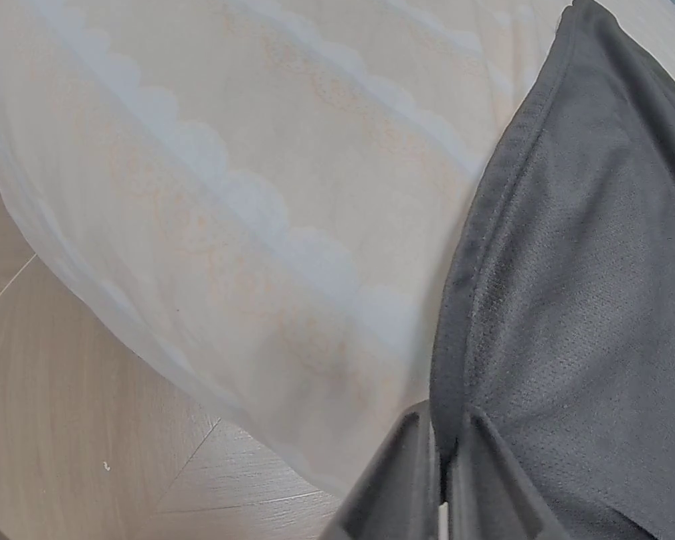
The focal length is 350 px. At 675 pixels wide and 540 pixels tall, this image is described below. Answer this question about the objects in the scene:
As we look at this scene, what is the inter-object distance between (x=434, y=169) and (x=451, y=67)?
0.239 ft

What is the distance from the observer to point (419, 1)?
0.178 metres

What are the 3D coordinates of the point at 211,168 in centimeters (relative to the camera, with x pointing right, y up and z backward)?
(-4.3, 3.2, -11.5)

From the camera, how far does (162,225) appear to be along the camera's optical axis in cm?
11.4

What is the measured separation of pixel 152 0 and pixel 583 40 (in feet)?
0.953

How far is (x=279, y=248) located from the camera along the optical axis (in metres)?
0.111

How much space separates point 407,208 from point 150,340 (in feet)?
0.367

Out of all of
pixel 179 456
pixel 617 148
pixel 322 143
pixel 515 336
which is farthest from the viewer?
pixel 179 456

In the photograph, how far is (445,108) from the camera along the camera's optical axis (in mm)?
142

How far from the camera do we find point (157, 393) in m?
0.478

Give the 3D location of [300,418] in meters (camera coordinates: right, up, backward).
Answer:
(-0.014, -0.049, -0.115)

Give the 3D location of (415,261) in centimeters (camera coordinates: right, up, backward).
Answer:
(2.5, 0.3, -11.4)

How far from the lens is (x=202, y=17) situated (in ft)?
0.459

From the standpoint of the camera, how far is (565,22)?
0.197 metres

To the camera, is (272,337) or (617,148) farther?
(617,148)

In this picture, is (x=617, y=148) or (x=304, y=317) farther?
(x=617, y=148)

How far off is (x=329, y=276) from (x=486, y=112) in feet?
0.368

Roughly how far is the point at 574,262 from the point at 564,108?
9.5 centimetres

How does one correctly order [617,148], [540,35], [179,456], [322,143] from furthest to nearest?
[179,456] > [540,35] > [617,148] > [322,143]

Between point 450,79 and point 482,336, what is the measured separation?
12.7cm

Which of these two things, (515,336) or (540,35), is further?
(540,35)

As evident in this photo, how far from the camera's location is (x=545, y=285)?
0.358ft

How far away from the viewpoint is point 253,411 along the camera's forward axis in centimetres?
12.1
